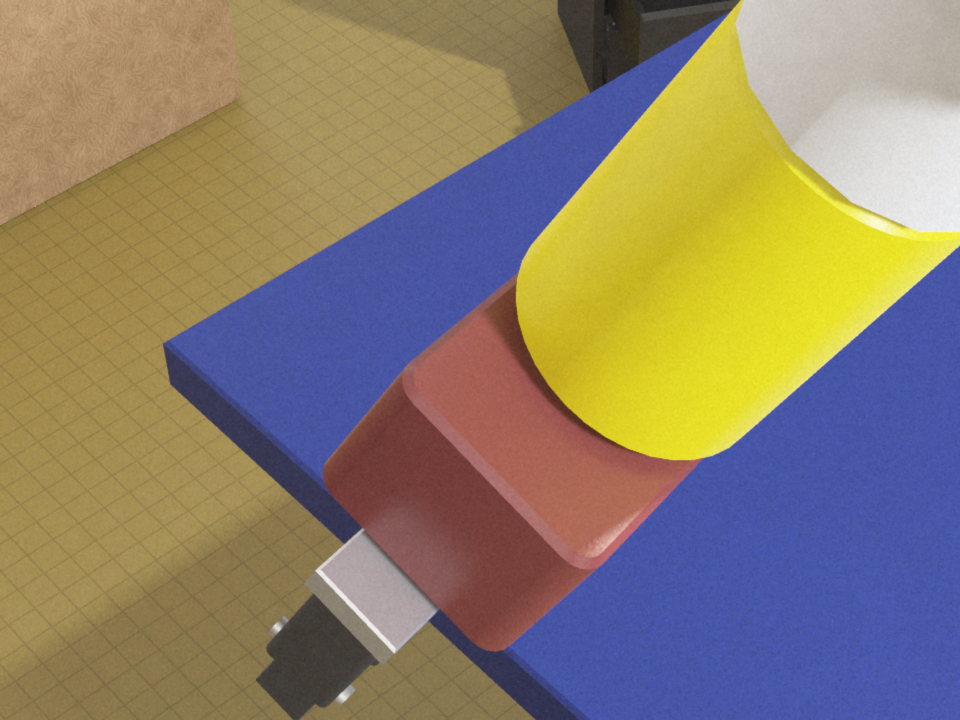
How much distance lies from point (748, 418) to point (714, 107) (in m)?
0.06

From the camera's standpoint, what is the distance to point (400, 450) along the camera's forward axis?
1.112ft

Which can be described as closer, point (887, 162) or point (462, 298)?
point (887, 162)

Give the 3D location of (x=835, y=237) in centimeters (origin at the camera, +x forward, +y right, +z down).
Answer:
(29.5, 5.0, -1.7)

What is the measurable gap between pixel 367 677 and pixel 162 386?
14.99 inches

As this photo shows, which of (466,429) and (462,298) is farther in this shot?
(462,298)

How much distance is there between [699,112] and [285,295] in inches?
25.14

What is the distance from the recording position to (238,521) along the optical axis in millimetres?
1777

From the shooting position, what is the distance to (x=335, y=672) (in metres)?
0.38

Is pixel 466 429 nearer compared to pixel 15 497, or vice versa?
pixel 466 429

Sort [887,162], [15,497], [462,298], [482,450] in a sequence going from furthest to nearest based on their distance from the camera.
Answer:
[15,497]
[462,298]
[482,450]
[887,162]

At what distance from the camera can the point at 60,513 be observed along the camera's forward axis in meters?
1.79

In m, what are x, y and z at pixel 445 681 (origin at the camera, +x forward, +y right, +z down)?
(1.656, -0.027, 0.256)

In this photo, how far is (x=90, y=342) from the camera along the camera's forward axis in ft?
6.34

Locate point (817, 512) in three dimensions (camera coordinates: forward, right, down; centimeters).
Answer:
(83.5, 13.5, 6.1)

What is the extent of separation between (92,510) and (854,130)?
1.56 m

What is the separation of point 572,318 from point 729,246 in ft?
0.12

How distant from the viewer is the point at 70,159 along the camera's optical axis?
206.0 cm

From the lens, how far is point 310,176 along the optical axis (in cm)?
209.1

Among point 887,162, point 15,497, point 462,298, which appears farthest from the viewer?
point 15,497

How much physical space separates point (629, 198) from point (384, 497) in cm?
6.8

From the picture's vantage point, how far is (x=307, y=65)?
221.8cm

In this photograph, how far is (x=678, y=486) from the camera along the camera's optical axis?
84.7 centimetres
